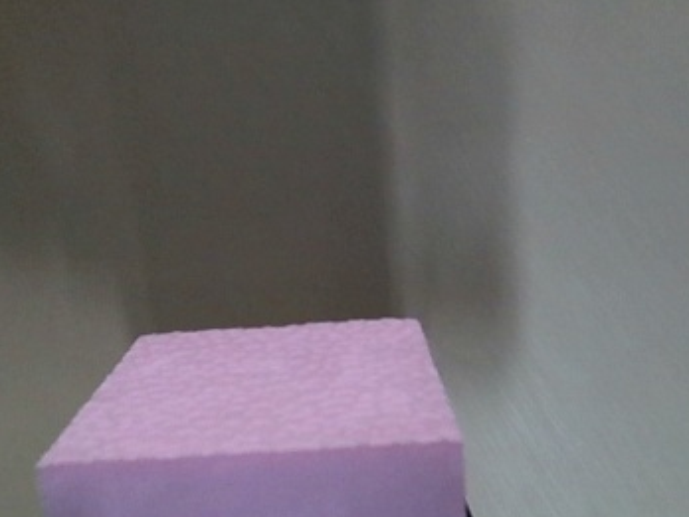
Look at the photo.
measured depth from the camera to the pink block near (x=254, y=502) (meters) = 0.10
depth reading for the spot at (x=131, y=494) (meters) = 0.10
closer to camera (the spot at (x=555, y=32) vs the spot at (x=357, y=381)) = spot at (x=357, y=381)
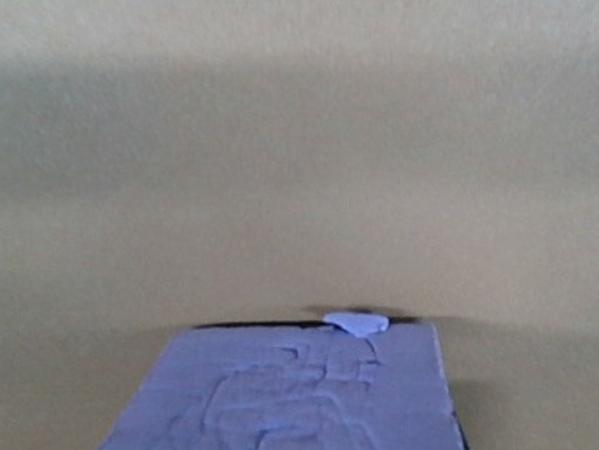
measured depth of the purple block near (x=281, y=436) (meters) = 0.11
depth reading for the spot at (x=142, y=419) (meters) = 0.12
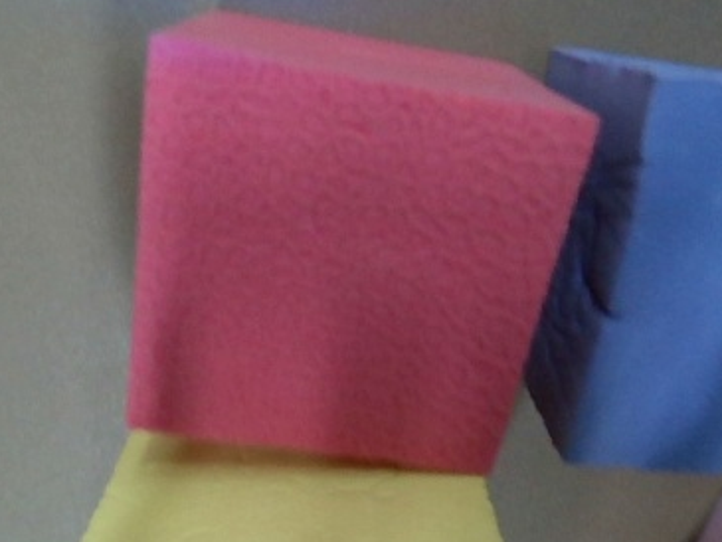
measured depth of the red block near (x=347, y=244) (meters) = 0.11
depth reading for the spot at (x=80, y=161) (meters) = 0.16
